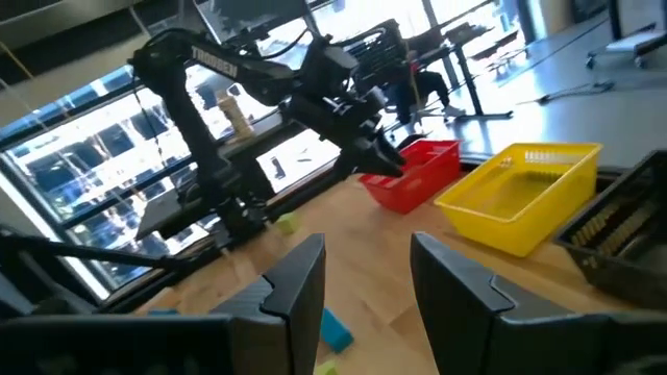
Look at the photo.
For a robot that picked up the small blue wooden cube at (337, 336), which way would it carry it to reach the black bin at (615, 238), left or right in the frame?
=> Right
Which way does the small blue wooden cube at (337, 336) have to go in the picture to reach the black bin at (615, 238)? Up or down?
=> Up
